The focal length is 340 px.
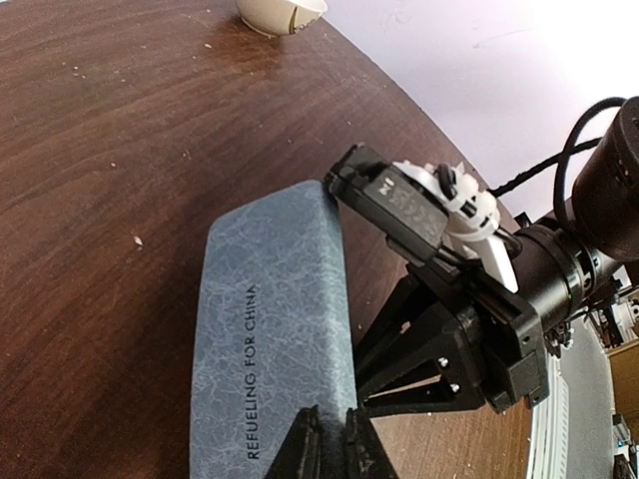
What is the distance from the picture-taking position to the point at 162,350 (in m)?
0.144

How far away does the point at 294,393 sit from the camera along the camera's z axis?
0.096 meters

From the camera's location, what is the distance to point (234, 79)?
271mm

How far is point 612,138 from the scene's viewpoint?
0.328ft

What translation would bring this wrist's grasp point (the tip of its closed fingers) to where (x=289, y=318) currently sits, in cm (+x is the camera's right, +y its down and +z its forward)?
(-1.4, -3.0, 1.7)

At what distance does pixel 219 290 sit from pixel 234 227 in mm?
31

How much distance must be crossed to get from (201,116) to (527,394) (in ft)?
0.893

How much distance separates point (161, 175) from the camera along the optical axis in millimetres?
187

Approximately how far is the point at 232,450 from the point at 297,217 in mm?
91

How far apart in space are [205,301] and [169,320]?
0.037 m

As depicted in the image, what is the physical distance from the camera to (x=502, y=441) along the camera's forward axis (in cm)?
26.4

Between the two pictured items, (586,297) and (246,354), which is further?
(586,297)

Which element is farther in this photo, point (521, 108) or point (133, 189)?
point (521, 108)

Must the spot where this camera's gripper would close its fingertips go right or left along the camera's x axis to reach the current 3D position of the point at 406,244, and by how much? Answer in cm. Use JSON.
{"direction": "right", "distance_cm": 3.0}

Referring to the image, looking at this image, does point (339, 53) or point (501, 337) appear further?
point (339, 53)

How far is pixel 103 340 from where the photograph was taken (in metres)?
0.128

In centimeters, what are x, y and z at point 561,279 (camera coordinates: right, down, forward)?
(11.7, 1.5, 14.1)

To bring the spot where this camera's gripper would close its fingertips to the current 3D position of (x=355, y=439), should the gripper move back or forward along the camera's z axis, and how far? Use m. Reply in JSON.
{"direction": "back", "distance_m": 0.020}

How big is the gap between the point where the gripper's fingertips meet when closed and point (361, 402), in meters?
0.072

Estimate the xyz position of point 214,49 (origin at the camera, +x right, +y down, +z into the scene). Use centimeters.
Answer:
(-11.2, -19.6, 27.7)

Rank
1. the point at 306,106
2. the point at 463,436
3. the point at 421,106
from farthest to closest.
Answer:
1. the point at 421,106
2. the point at 306,106
3. the point at 463,436

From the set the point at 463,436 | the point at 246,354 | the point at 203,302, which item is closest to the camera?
the point at 246,354

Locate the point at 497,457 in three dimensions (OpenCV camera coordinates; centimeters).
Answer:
(16.1, 19.7, 24.9)

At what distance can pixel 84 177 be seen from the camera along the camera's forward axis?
0.154 m

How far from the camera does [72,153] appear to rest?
0.504ft

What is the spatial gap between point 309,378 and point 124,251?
122 mm

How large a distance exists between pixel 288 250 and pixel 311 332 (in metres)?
0.035
